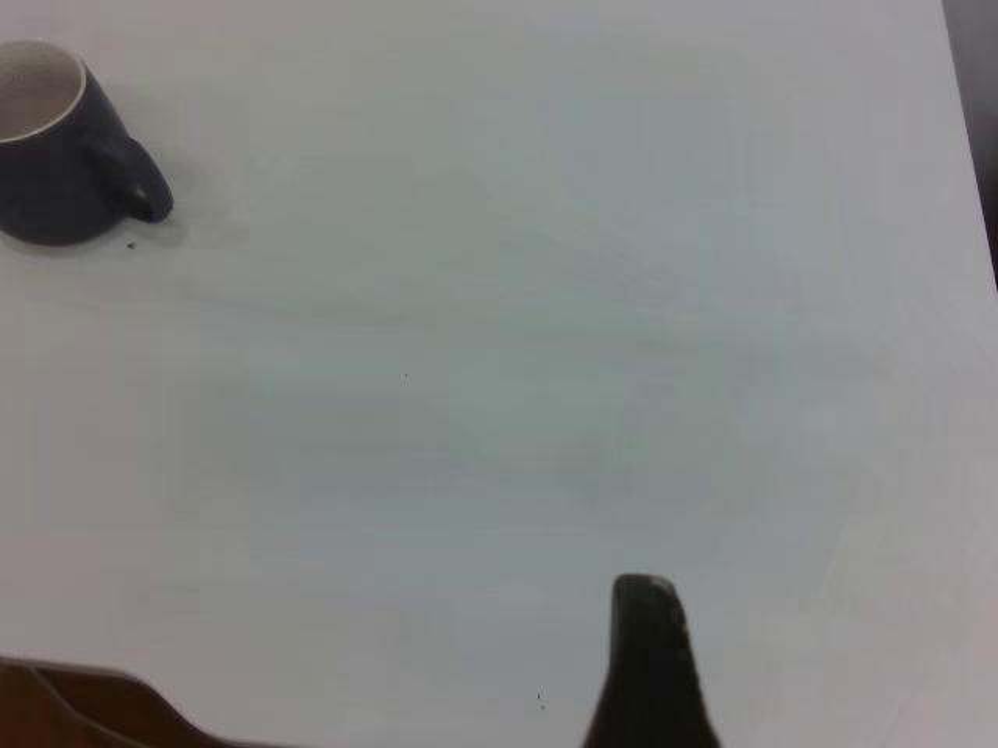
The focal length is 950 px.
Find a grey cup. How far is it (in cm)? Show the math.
Location: (46, 147)
Edges: (86, 66), (86, 240)
Size in pixels = 240 - 66 = 174 px
True size ≈ 10.1 cm
Depth = focal length * true size / size in pixels = 950 * 10.1 / 174 = 55.1 cm
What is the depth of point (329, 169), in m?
0.598
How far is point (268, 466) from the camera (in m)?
0.502
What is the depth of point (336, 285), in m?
0.556
